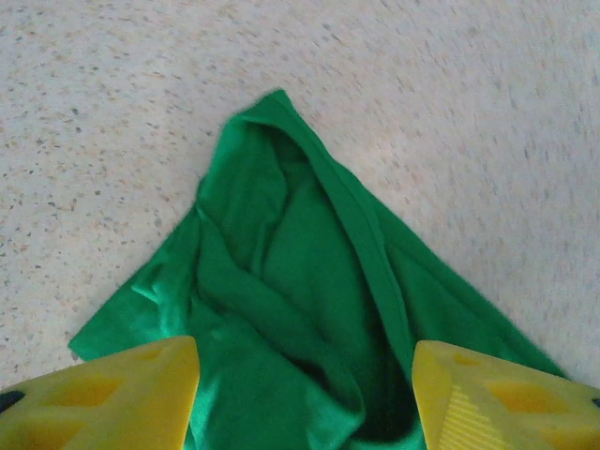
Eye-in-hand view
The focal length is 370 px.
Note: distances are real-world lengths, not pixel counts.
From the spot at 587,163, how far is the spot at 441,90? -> 12.0 cm
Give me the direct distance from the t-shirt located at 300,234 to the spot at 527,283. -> 16.2 cm
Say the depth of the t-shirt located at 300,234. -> 19.5 cm
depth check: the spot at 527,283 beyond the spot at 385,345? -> Yes
